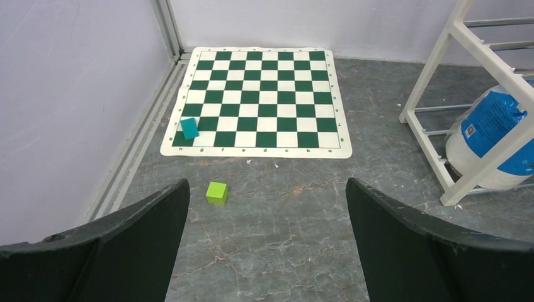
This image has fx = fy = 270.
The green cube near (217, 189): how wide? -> Probably around 1.2 in.
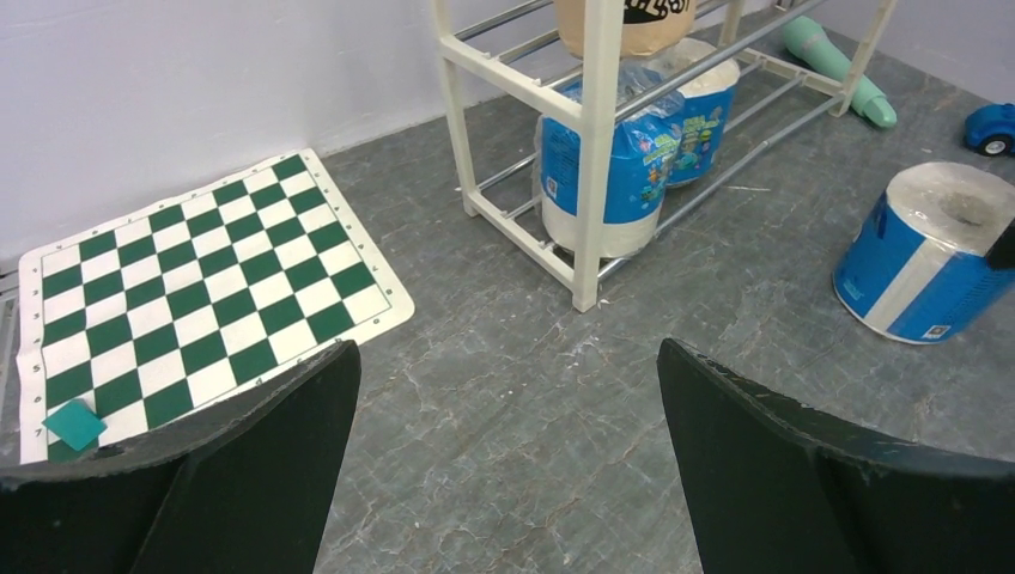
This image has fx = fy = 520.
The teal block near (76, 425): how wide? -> Probably around 1.4 in.
